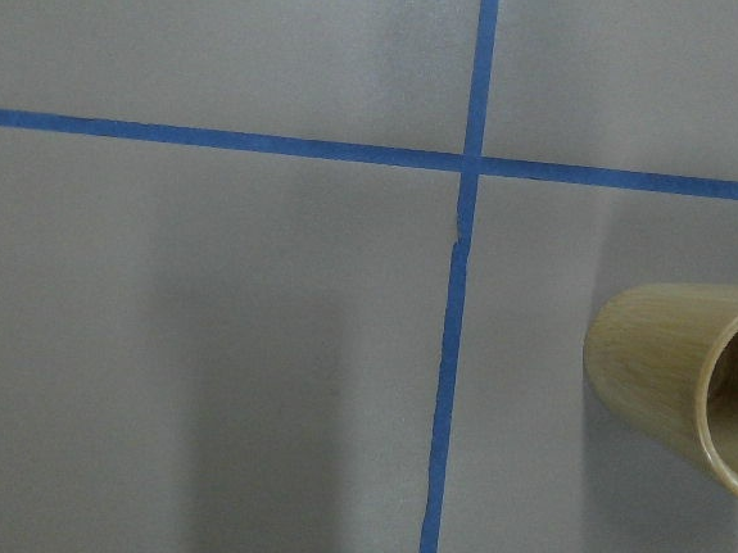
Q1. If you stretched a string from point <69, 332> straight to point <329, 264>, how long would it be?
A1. approximately 15.7 cm

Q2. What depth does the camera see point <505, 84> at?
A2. approximately 33.2 cm

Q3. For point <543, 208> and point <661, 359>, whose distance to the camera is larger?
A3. point <543, 208>

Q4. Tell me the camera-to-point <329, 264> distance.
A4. approximately 34.2 cm

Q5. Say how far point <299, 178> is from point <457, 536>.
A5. approximately 22.5 cm

